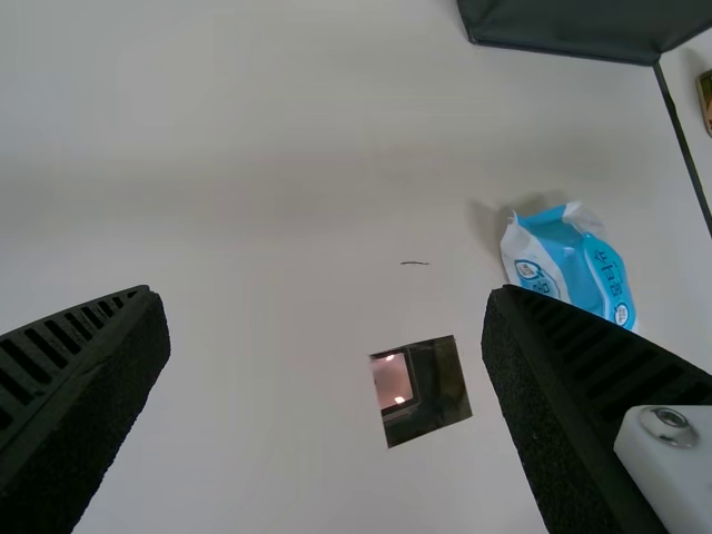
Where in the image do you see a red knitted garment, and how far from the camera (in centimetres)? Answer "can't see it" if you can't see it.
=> can't see it
